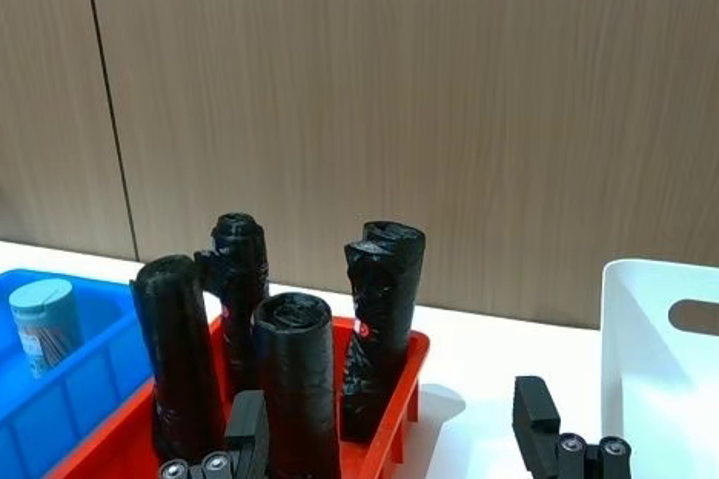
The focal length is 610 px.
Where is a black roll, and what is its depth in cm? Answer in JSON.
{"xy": [189, 426], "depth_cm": 39.7}
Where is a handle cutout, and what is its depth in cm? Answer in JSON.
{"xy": [692, 315], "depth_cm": 57.3}
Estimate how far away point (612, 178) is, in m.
0.554
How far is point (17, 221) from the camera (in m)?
0.813
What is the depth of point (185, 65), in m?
0.653
